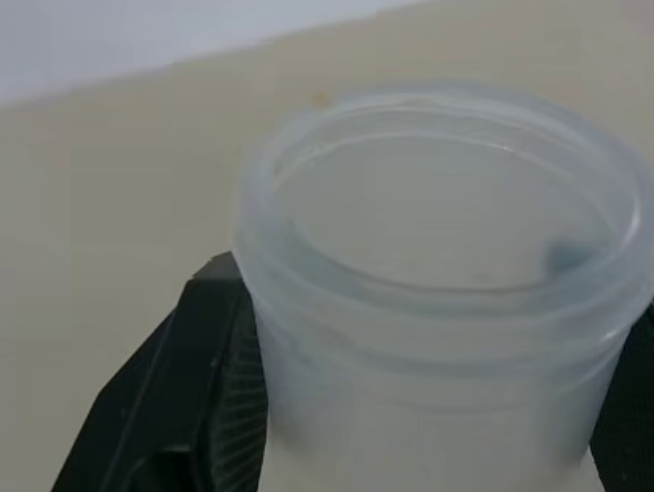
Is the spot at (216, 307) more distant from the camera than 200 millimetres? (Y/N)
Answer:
N
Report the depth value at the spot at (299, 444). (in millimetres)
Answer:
roughly 79 millimetres
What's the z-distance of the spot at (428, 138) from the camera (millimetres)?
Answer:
roughly 87 millimetres
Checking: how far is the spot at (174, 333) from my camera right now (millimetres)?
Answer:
roughly 69 millimetres
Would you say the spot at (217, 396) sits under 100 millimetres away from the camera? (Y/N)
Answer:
Y
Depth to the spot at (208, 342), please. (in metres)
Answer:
roughly 0.067 metres
